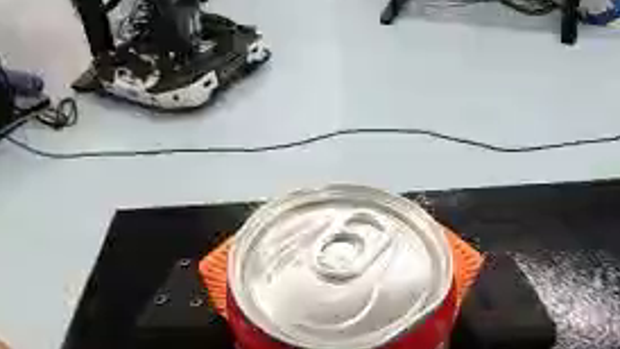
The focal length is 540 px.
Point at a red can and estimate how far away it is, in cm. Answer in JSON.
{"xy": [340, 270], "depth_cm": 13.4}
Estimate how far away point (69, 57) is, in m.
2.467
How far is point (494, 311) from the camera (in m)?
0.142
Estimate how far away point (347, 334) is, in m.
0.122
